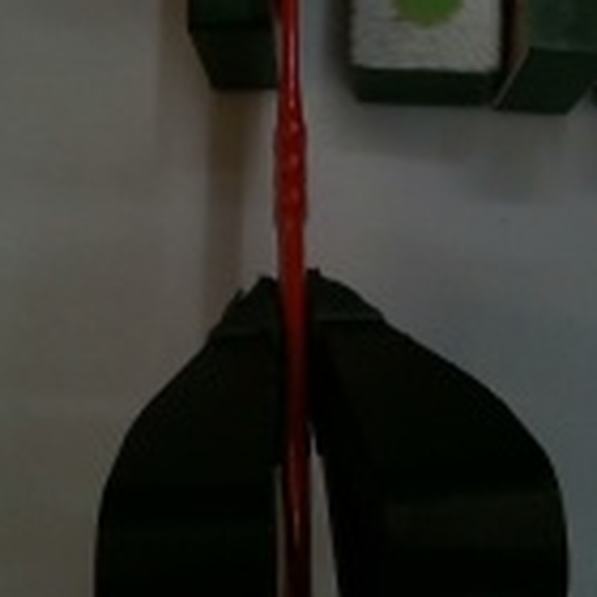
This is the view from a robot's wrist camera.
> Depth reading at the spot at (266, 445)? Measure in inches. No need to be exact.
3
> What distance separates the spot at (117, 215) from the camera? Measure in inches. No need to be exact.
7
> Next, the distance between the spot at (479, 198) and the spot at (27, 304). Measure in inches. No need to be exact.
5
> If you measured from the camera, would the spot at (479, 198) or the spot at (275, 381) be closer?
spot at (275, 381)
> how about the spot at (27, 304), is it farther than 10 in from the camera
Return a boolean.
false
